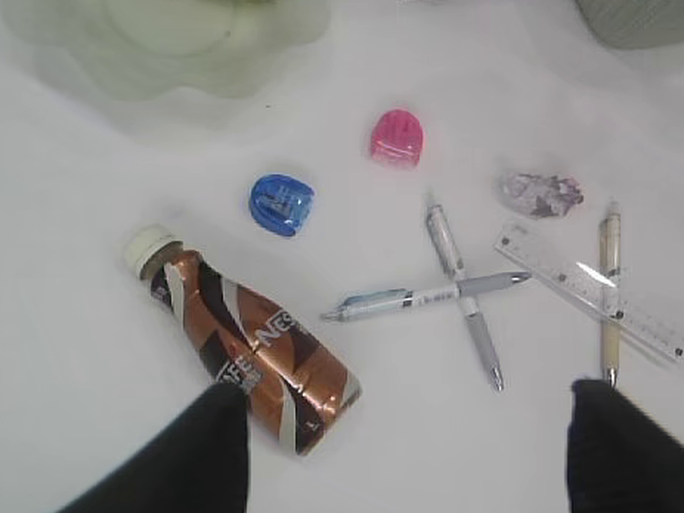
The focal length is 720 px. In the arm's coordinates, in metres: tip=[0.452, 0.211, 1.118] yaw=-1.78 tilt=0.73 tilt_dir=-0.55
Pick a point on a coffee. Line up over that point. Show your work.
Coffee: pixel (248, 348)
Where the gripper would land: (236, 462)
Gap right in the picture ≈ -0.003 m
Gap up in the picture ≈ 0.061 m
Picture right, in the arm's axes = (cos(yaw), sin(yaw)) = (cos(-1.78), sin(-1.78)) = (-0.208, -0.978)
Picture up, in the arm's axes = (-sin(yaw), cos(yaw)) = (0.978, -0.208)
Move = gap right * picture right + gap up * picture up = -0.003 * (-0.208, -0.978) + 0.061 * (0.978, -0.208) = (0.060, -0.010) m
New position = tip + move = (0.452, 0.211) + (0.060, -0.010) = (0.512, 0.201) m
Length of the move = sqrt(0.060^2 + (-0.010)^2) = 0.061 m
Lined up to begin with (within 0.02 m)? 0.061 >= 0.02, so no
